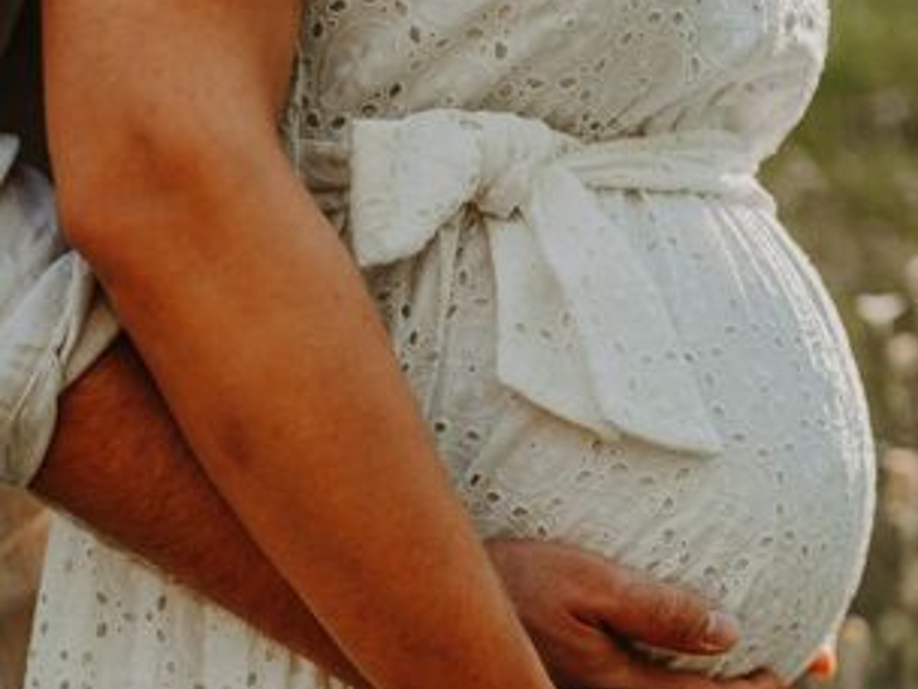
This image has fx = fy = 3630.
(1) Distance between the spot at x=179, y=512 and the tied bow knot at x=551, y=255 please
Use meters. Format: JSON
Solution: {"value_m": 0.20}
(2) Estimate depth: the tied bow knot. Use meters. Format: JSON
Solution: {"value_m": 1.52}
(3) Quick one: depth of the spot at x=179, y=512? Use meters. Format: JSON
Solution: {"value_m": 1.45}
